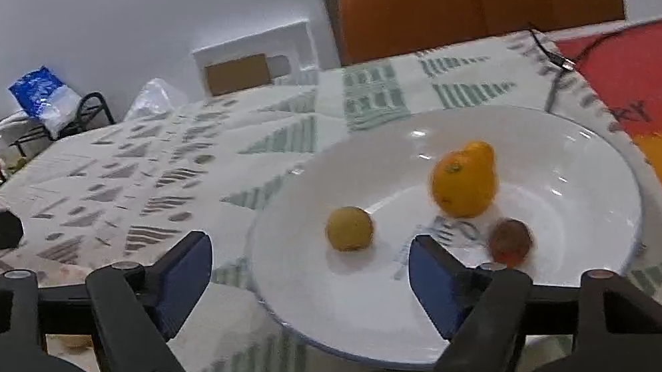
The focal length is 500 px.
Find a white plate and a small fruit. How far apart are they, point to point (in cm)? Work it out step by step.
White plate: pixel (565, 182), depth ≈ 25.7 cm
Small fruit: pixel (351, 229), depth ≈ 27.8 cm
Offset in the image plane ≈ 12.6 cm
Depth offset = 27.8 - 25.7 = 2.1 cm
Straight-line distance = √(offset in the image plane² + depth offset²) = √(12.6² + 2.1²) = 12.8 cm
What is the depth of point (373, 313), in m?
0.238
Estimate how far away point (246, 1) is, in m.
1.806
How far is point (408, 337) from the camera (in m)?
0.213
